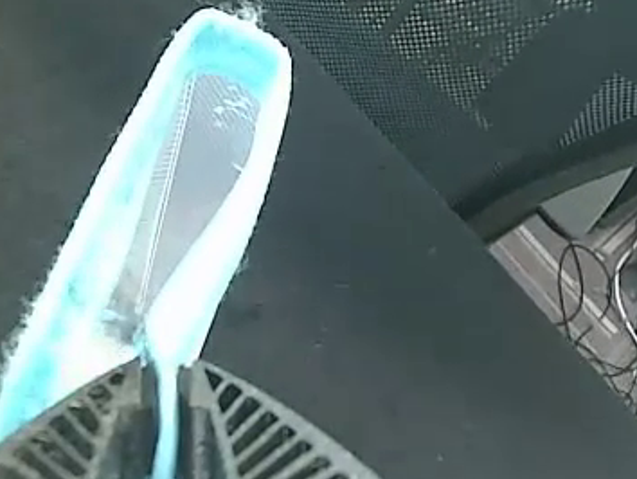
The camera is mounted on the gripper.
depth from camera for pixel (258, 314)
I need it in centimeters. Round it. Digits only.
39

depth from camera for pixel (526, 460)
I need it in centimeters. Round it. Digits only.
42

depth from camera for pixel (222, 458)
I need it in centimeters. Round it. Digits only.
11

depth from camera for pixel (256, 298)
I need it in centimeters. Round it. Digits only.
39

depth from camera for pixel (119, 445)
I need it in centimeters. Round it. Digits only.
11

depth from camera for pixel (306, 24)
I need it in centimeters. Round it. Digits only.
55

